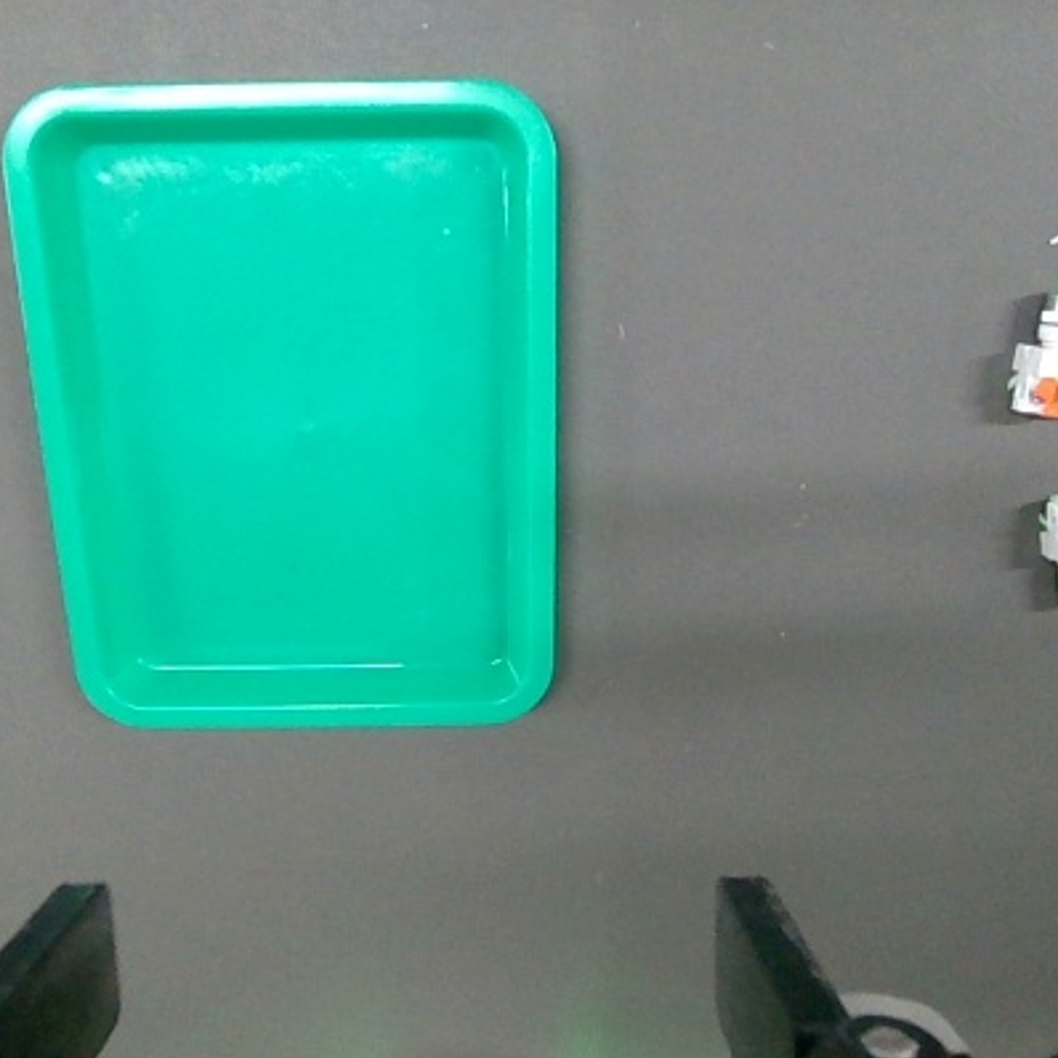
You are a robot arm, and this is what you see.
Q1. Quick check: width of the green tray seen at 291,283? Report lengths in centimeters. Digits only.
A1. 26.2

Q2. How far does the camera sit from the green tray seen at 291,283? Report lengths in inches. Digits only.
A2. 20.9

